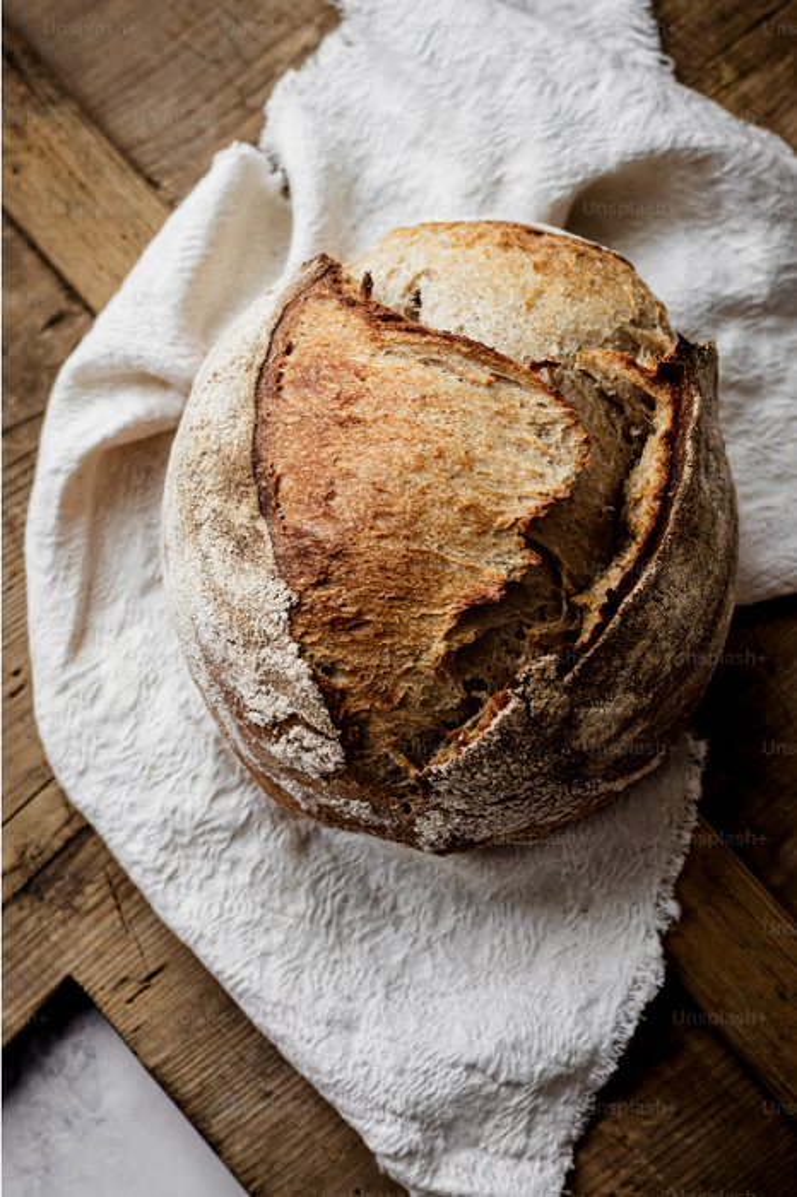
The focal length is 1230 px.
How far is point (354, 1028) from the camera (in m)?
0.536
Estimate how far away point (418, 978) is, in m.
0.540
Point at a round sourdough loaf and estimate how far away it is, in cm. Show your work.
Position in the image: (452, 534)
Endpoints: (401, 842), (503, 226)
Size in pixels = sqrt((503 - 401)^2 + (842 - 226)^2) = 624 px
True size ≈ 22.0 cm
Distance from the camera = focal length * true size / size in pixels = 1230 * 22.0 / 624 = 43.4 cm
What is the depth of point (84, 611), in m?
0.565
